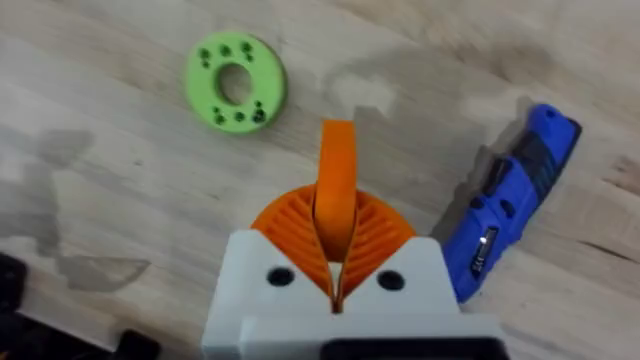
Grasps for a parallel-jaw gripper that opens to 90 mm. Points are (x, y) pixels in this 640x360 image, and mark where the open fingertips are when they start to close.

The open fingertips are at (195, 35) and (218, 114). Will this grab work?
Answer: No

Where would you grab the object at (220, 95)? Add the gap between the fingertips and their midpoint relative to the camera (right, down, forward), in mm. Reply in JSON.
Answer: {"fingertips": [[233, 22], [239, 79]], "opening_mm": 50, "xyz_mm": [-80, -113, 335]}

